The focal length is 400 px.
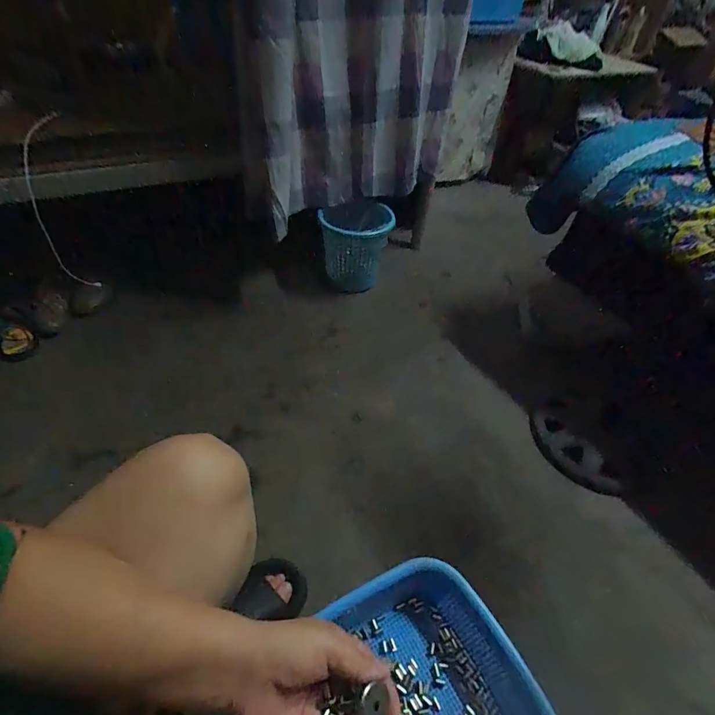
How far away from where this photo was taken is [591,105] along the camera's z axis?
85.36 inches

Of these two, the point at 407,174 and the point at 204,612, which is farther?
the point at 407,174

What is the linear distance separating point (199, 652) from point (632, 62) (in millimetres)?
2845

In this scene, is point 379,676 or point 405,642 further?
point 405,642

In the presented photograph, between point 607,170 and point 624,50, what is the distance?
5.648 ft

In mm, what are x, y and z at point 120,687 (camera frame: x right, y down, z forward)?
(-164, 228, 278)

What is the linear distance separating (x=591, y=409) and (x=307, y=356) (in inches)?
28.66

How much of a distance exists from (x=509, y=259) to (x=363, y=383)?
603 mm

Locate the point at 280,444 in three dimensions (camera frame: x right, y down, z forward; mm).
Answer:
(-190, 214, 991)

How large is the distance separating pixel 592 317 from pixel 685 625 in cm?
61.7

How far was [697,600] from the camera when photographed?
0.745 metres

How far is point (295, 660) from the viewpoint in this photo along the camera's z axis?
29.8cm

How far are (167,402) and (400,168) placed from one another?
912 mm

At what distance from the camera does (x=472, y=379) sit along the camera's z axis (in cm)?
106.0

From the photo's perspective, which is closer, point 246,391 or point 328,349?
point 246,391

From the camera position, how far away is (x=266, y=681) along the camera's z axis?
290mm

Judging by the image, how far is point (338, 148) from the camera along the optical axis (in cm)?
103.6

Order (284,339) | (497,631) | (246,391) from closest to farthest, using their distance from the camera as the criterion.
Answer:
1. (497,631)
2. (246,391)
3. (284,339)

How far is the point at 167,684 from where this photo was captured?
0.927 feet

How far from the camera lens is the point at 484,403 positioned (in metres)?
1.012

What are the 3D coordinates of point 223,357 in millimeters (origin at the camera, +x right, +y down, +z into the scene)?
(-329, 1, 989)

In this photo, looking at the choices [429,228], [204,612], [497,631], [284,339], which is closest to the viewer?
[204,612]

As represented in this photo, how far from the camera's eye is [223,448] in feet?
1.375
